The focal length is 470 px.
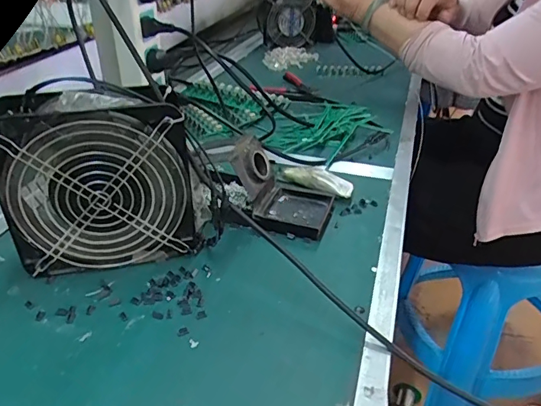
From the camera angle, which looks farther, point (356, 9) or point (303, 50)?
point (303, 50)

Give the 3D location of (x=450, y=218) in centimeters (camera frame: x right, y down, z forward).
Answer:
(35.3, 3.0, 92.1)

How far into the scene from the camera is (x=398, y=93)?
0.84 meters

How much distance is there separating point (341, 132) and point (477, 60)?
0.24 meters

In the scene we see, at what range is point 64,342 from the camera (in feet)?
1.19

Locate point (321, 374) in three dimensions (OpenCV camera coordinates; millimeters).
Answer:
(37, 123, 337)

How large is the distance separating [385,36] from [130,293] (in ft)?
2.04

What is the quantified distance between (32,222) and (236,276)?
0.580 ft

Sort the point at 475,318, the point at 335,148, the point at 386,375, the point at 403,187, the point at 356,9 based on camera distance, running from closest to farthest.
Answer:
the point at 386,375 < the point at 403,187 < the point at 335,148 < the point at 356,9 < the point at 475,318

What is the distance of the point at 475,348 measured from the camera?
1.03m

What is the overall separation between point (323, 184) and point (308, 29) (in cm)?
66.9

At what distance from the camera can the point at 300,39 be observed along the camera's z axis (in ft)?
3.58

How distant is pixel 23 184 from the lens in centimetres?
38.0

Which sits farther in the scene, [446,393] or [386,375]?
[446,393]

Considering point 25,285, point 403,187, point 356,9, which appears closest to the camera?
point 25,285

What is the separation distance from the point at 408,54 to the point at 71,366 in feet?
2.17

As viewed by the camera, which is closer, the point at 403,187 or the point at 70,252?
the point at 70,252

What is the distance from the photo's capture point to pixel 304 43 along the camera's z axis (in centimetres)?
108.7

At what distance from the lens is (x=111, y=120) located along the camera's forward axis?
36.6cm

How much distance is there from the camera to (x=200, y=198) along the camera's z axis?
1.451 ft

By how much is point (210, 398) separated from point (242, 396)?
0.02 m

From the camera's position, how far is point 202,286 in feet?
1.35

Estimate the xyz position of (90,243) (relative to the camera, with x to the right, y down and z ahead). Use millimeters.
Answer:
(-158, 35, 414)
